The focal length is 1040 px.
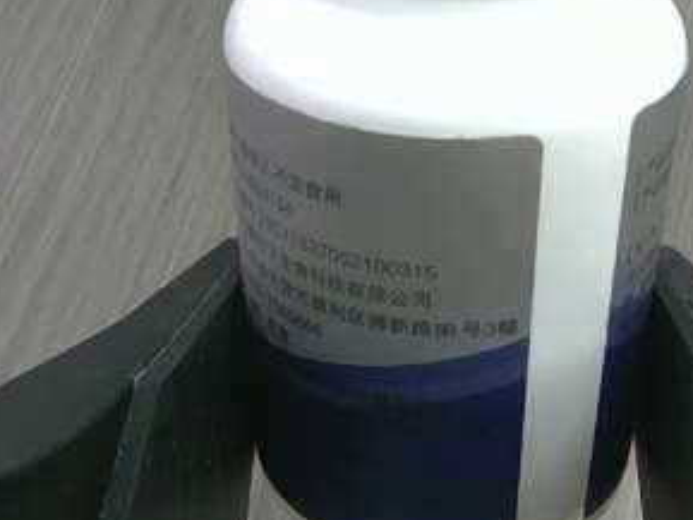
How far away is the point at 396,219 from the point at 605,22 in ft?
0.092

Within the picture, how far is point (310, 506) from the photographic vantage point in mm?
126

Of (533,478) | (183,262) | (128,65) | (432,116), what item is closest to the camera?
(432,116)

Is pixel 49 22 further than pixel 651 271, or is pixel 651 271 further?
pixel 49 22

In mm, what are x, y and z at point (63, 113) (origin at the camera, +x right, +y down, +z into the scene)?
(-106, -56, 402)

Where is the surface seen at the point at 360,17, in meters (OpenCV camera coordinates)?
(0.001, -0.023, 0.098)

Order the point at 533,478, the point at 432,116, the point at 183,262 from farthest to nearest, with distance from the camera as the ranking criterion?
the point at 183,262 → the point at 533,478 → the point at 432,116

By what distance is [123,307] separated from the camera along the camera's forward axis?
373 millimetres

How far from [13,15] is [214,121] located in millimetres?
100

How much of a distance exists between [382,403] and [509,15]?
4.3cm

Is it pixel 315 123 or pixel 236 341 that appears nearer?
pixel 315 123

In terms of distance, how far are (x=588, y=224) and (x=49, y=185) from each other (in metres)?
0.320

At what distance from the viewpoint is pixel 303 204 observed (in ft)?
0.347

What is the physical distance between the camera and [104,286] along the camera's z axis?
37.7cm

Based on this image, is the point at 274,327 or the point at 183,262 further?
the point at 183,262

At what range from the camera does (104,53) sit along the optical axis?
0.407 meters

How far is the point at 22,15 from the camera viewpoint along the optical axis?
420 millimetres

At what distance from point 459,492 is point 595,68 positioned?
1.92 inches

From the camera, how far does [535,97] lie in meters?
0.095

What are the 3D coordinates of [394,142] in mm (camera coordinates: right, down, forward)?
(5, -11, 97)

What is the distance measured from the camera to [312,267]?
0.109 m

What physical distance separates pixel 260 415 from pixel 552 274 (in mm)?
43

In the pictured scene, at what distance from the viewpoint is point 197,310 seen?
117mm
